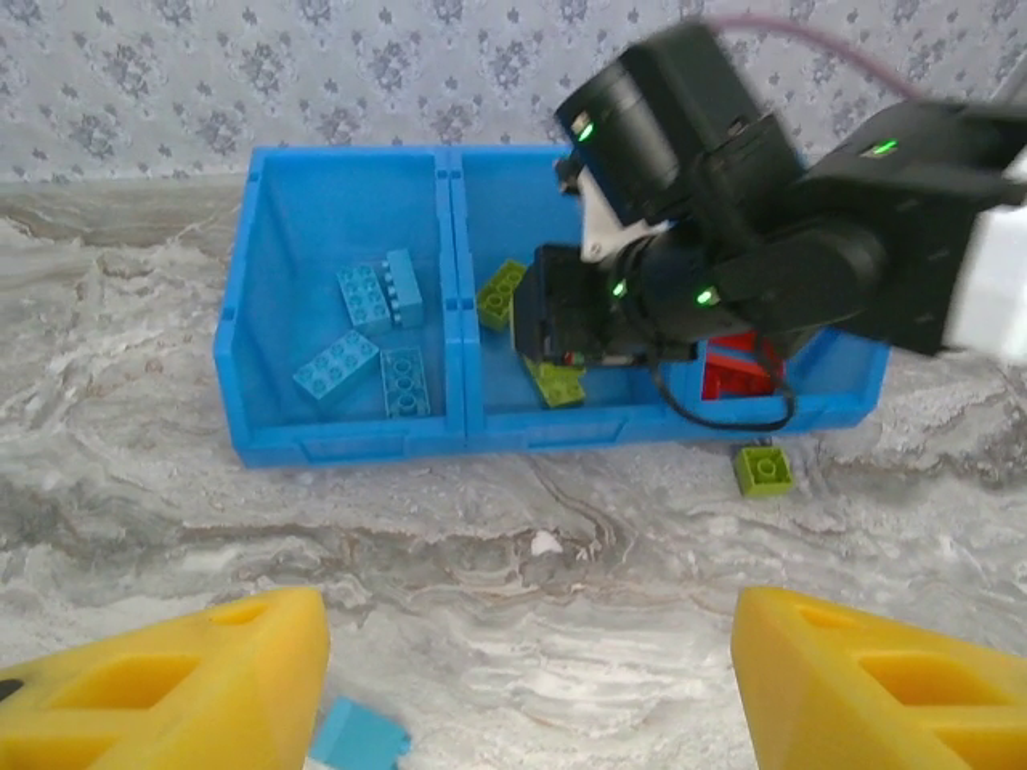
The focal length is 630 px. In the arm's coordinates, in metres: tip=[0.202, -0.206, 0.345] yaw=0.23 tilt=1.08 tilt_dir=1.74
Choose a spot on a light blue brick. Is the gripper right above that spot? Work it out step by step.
Light blue brick: pixel (405, 384)
Spot straight below the gripper: below the image
Offset right in the image ≈ -0.063 m
Offset up in the image ≈ 0.263 m
Image right, in the arm's axes = (cos(yaw), sin(yaw)) = (cos(0.23), sin(0.23)) = (0.974, 0.228)
Image up, in the arm's axes = (-sin(yaw), cos(yaw)) = (-0.228, 0.974)
Move = offset right · image right + offset up · image up = -0.063 · (0.974, 0.228) + 0.263 · (-0.228, 0.974) = (-0.121, 0.242) m
Target = tip + move = (0.202, -0.206) + (-0.121, 0.242) = (0.081, 0.036) m
Distance to move = √((-0.121)² + 0.242²) = 0.271 m
Lined up (within 0.02 m)? 0.271 ≥ 0.02, so no
